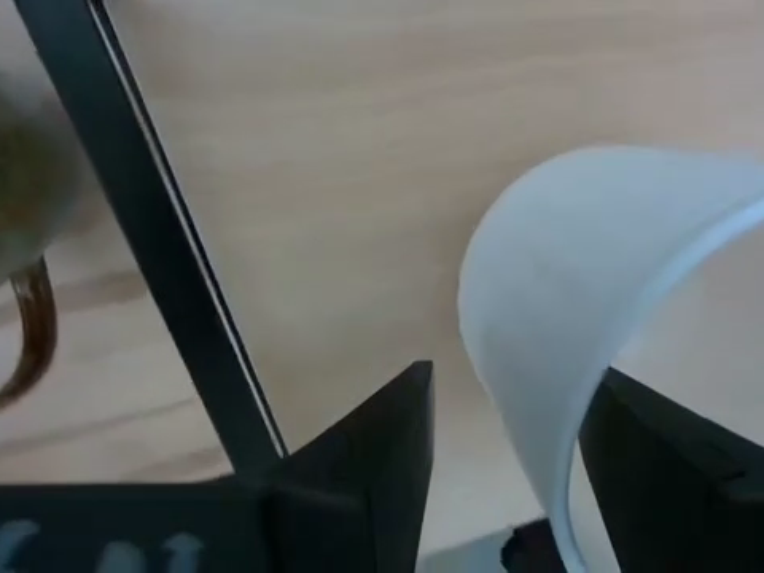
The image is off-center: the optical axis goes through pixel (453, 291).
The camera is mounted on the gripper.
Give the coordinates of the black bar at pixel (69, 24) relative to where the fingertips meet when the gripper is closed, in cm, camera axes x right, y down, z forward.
(-8.7, -7.2, -0.8)
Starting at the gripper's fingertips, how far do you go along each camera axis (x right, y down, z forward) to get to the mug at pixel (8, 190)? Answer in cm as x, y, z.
(-16.5, -5.4, 6.8)
